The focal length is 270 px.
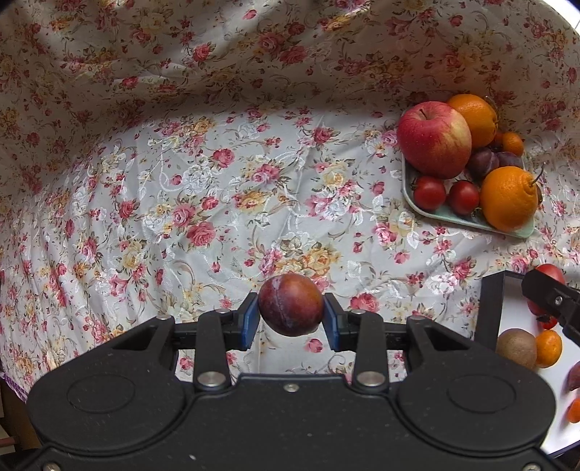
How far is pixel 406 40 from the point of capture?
0.674 ft

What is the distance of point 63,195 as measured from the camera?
0.286m

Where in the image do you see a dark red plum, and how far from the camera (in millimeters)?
(291, 304), 127 millimeters

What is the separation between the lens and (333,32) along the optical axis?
0.210m

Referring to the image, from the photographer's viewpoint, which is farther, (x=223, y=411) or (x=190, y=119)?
(x=190, y=119)

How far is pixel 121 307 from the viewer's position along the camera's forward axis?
231 millimetres

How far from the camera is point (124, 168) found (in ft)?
0.934

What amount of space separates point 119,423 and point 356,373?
59 mm

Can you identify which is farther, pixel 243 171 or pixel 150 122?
pixel 150 122

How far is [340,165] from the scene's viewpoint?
26.7 cm

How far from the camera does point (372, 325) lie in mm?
91

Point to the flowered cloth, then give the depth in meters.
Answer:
(181, 203), 0.264 meters

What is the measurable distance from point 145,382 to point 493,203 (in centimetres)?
29.0

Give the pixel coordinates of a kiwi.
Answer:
[516, 347]

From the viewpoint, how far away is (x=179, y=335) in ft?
0.296

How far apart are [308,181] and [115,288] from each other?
0.757 feet

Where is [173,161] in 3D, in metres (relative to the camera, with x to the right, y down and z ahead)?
(-0.137, -0.085, 0.281)

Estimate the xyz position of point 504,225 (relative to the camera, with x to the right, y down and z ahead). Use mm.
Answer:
(214, -10, 212)

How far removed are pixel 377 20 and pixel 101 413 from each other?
1.055 feet
